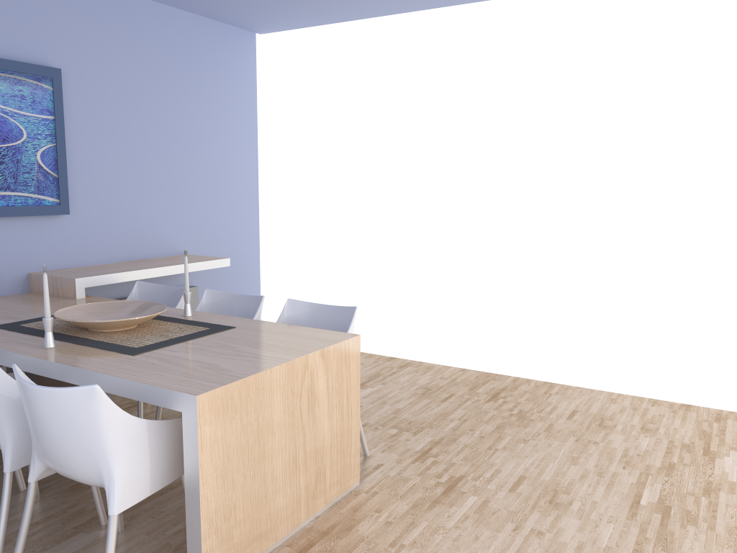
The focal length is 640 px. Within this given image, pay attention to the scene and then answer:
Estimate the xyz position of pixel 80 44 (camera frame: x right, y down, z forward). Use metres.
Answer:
(-1.87, -1.51, 4.14)

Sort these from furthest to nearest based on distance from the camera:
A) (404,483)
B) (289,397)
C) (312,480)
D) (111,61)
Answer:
(111,61) → (404,483) → (312,480) → (289,397)

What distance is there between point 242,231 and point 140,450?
3693 mm

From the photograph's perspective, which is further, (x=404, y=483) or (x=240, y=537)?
(x=404, y=483)

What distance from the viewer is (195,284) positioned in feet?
17.0

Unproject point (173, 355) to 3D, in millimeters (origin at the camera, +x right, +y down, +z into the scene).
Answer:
(-773, 312, 2524)

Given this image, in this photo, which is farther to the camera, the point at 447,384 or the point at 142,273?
the point at 447,384

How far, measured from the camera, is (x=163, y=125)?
15.6ft

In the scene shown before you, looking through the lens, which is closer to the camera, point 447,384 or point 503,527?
point 503,527

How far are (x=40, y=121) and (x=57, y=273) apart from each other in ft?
3.04

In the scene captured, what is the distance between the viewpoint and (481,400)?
13.7ft

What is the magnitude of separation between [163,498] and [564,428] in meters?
2.23

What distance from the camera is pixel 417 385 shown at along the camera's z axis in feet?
14.7

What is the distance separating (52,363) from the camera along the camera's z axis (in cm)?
242

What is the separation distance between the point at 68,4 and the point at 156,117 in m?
0.93

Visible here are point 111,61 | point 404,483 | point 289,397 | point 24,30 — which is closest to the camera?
point 289,397

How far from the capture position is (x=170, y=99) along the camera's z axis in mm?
4808

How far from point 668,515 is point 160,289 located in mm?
2998

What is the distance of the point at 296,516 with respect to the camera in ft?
8.42

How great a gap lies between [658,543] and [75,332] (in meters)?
2.62

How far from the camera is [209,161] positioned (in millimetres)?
5194

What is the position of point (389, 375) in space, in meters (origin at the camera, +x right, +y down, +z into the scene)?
(0.15, 0.73, 4.72)

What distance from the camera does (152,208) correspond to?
15.6 feet
